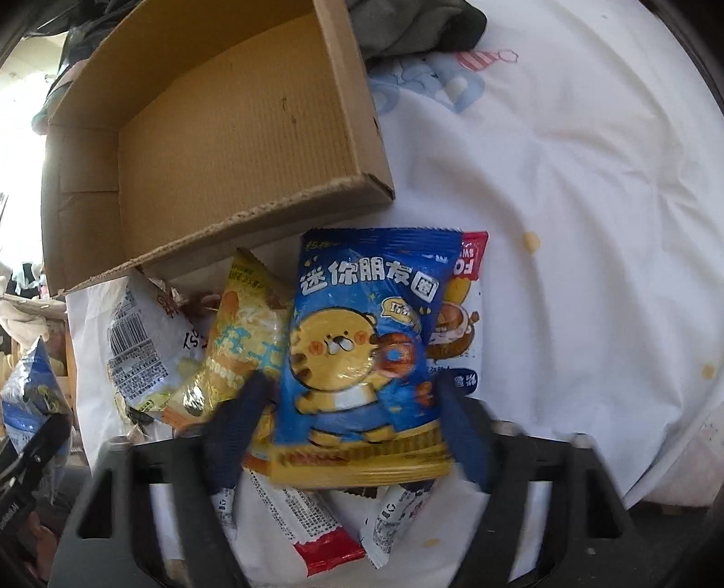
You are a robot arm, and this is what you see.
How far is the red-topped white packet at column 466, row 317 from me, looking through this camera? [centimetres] 11.7 cm
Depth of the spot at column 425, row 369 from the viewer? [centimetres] 10.1 cm
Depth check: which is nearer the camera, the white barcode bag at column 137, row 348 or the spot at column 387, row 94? the white barcode bag at column 137, row 348
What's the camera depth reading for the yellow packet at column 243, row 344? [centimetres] 11.5 cm
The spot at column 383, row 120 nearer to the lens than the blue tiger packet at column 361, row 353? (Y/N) N
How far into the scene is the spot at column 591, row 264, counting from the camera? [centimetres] 11.0 cm
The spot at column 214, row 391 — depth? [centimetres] 11.1 cm
